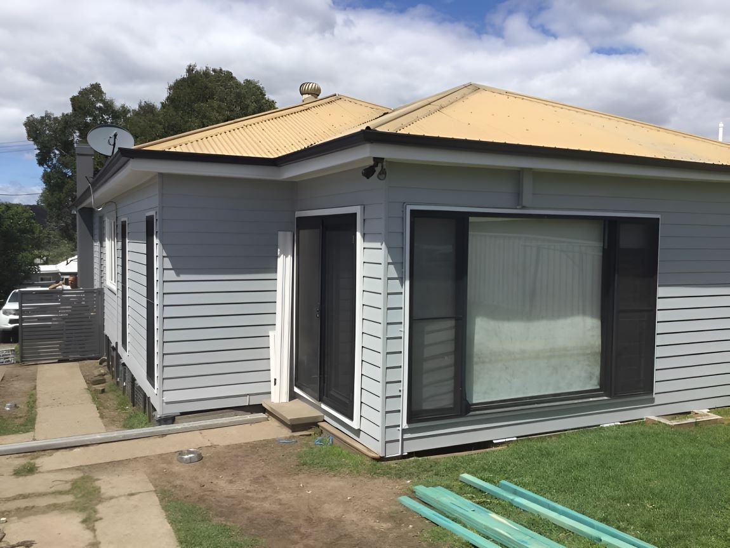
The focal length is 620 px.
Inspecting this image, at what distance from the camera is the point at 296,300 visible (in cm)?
698

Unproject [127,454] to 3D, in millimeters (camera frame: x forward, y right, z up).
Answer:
(5691, -2185, -1663)

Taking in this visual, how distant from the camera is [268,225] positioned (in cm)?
712

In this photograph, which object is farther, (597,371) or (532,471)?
(597,371)

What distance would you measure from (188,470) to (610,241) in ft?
15.2

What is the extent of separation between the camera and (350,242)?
586 cm

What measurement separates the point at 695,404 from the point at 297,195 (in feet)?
16.8

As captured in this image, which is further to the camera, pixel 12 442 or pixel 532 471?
pixel 12 442

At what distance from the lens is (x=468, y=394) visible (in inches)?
228

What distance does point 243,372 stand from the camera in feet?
23.3

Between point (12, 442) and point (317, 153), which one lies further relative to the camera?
point (12, 442)

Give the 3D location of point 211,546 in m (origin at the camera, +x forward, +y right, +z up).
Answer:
(3.83, -0.95, -1.69)

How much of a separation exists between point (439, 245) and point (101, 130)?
729cm

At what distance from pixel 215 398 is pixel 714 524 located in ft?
16.2

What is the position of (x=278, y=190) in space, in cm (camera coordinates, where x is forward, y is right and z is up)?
(710, -99, 95)

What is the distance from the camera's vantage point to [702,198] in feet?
22.8

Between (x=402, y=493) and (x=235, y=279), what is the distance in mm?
3294

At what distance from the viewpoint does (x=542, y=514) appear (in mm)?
4094

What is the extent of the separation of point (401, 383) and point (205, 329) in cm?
261

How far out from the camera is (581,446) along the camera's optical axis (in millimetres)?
5625

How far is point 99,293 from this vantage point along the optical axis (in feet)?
43.0

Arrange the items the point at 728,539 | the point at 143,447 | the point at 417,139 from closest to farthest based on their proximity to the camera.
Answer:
the point at 728,539 → the point at 417,139 → the point at 143,447

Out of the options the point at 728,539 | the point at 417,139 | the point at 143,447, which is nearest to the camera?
the point at 728,539
